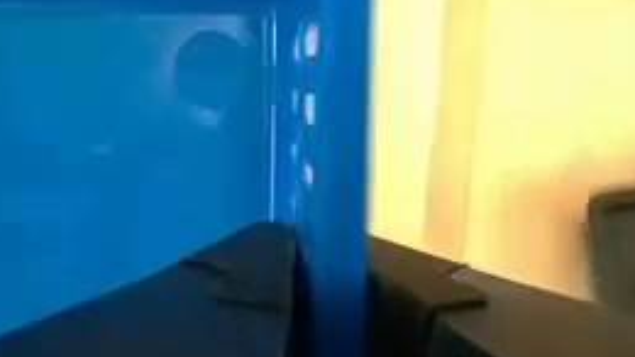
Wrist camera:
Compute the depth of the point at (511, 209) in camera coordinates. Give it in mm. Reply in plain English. Relative to the camera, the point at (511, 209) sits at a depth of 363 millimetres.
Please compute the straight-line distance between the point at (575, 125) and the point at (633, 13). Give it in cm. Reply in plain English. The 3D distance between the point at (575, 125) and the point at (633, 13) comes to 5.9 centimetres.
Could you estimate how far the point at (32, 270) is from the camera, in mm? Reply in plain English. In camera coordinates, the point at (32, 270) has a depth of 187 millimetres.
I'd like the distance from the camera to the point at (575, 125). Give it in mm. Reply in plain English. The range from the camera to the point at (575, 125) is 367 millimetres.
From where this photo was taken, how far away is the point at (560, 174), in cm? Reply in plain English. The z-distance from the camera to the point at (560, 174) is 36.6 centimetres.
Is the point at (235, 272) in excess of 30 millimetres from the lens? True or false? True.
